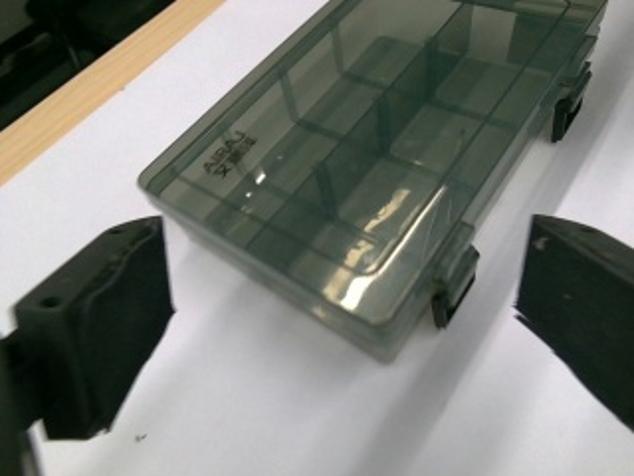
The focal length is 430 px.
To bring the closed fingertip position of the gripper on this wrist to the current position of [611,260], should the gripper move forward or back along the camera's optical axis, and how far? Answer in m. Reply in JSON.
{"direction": "back", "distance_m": 0.035}

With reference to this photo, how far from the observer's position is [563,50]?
0.745 ft

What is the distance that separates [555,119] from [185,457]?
22.4 centimetres

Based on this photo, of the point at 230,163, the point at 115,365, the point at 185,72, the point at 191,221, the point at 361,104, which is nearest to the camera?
the point at 115,365

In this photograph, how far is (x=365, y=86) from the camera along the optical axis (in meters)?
0.269

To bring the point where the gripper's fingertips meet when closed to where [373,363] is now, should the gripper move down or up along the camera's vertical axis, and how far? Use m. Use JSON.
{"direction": "down", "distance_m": 0.049}

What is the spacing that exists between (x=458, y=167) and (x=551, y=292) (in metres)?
0.142

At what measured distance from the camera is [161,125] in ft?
0.946

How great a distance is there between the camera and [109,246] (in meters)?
0.084

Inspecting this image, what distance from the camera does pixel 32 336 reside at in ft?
0.213

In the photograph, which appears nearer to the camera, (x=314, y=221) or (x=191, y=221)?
(x=191, y=221)

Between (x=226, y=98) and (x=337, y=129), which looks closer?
(x=226, y=98)

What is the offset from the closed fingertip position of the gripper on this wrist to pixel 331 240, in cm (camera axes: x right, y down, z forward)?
(-0.2, -0.1, 9.8)

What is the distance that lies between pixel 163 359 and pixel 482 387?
136 mm

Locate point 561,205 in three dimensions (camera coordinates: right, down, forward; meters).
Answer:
(0.114, -0.015, 0.200)

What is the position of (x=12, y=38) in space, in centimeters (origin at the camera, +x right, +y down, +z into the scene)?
(-93.8, -61.4, 131.0)

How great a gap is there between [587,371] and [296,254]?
0.452 ft

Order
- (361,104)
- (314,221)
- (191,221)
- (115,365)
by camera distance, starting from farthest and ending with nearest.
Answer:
(361,104) > (314,221) > (191,221) > (115,365)

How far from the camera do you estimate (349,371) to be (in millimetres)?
176

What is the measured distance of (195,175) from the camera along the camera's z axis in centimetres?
21.7

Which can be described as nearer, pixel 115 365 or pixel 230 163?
pixel 115 365

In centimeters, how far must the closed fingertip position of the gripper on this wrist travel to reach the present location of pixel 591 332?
5.5

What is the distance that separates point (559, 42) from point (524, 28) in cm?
2.0

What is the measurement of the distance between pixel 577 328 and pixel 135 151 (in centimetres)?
26.9

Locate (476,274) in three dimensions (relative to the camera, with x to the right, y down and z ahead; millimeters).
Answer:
(70, 16, 188)

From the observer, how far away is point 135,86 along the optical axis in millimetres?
320

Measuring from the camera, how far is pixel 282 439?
0.166 metres
